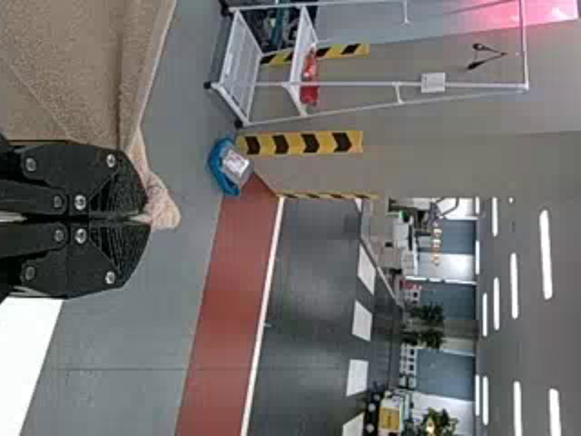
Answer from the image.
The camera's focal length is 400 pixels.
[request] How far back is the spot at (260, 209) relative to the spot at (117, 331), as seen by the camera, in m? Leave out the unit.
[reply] 1.30
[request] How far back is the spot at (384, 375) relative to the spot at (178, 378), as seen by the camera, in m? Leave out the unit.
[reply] 8.38
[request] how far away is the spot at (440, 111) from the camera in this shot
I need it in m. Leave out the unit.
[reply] 2.10
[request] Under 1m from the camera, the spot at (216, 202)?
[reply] No
